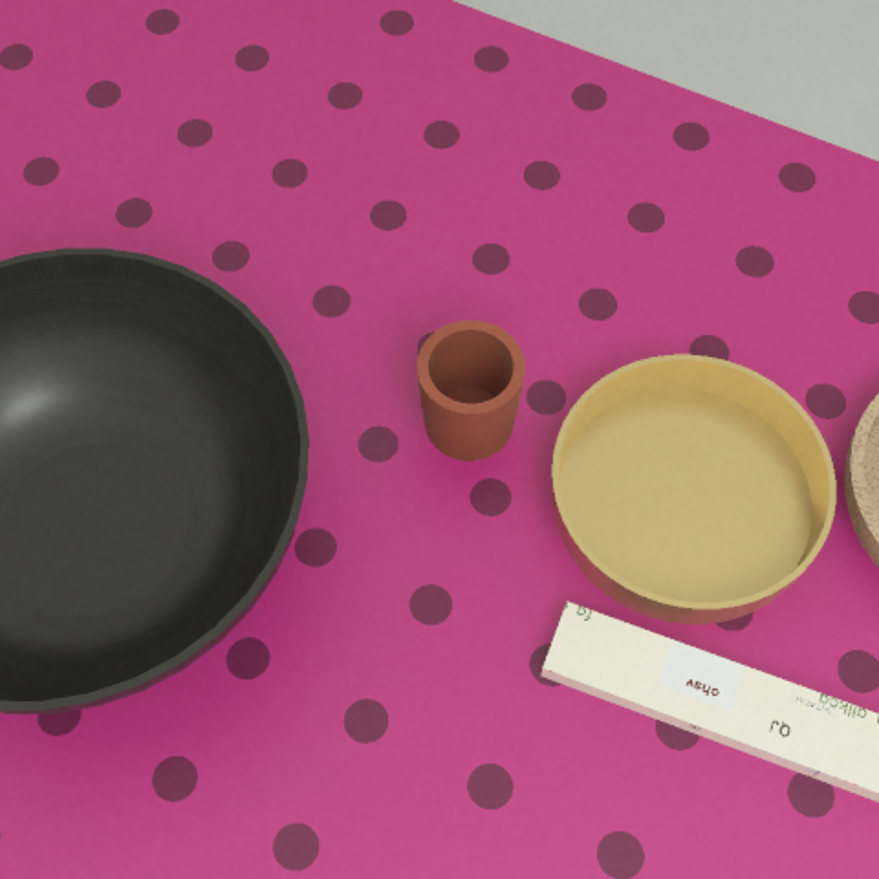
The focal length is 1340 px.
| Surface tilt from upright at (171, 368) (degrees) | 44 |
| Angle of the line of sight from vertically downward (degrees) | 27 |
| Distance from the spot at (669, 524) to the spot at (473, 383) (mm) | 95 |
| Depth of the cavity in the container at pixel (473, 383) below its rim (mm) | 41 |
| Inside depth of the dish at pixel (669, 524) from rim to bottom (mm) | 20 |
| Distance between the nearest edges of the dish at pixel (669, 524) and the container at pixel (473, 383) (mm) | 18 |
